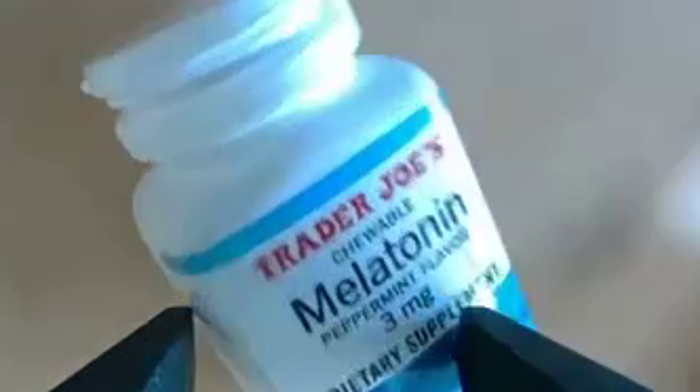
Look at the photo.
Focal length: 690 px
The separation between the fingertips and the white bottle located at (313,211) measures 3 centimeters.
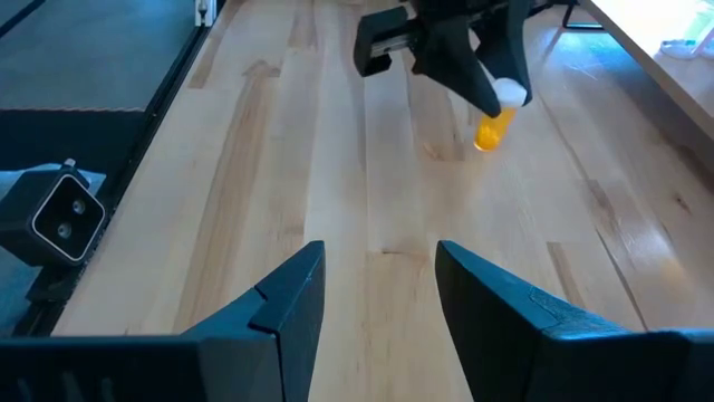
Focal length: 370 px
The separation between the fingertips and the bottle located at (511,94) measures 21 centimeters.
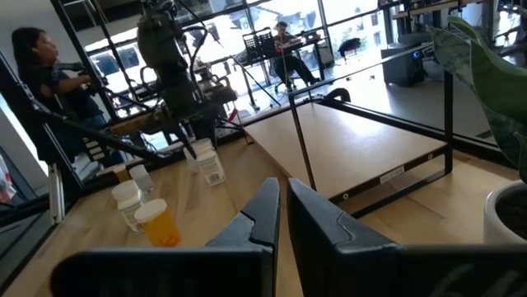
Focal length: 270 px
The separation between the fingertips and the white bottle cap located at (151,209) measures 32 centimeters.
